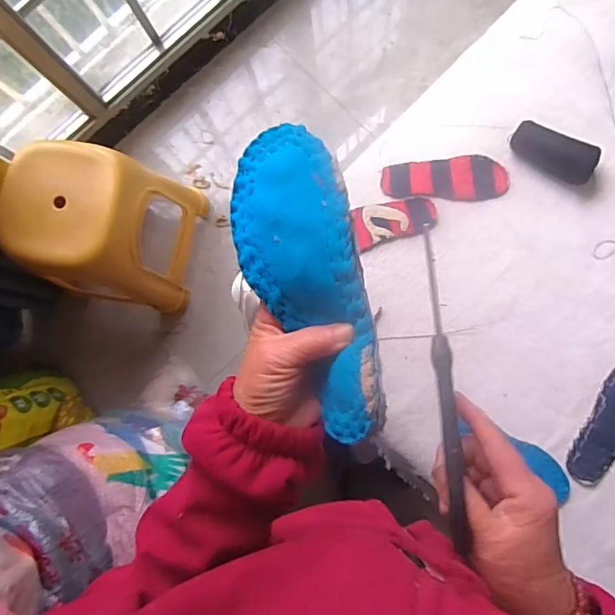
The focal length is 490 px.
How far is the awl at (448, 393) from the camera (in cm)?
32.0
